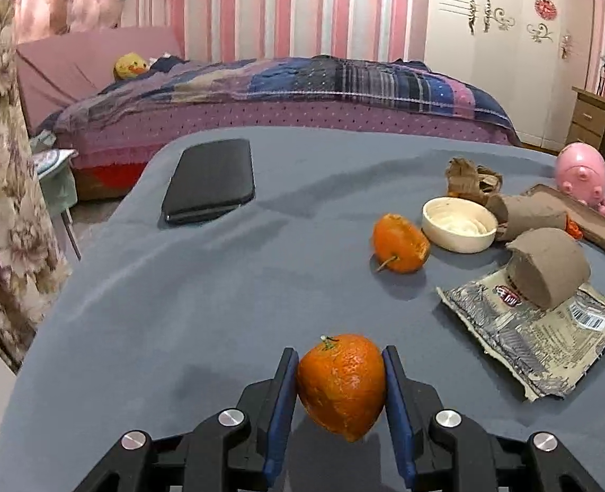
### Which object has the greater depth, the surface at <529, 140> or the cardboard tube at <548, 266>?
The surface at <529, 140>.

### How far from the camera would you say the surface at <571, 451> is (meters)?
0.090 m.

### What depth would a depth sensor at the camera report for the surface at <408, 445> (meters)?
0.063 m.

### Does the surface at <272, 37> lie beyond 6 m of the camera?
No.

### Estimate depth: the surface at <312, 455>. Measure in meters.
0.111 m.

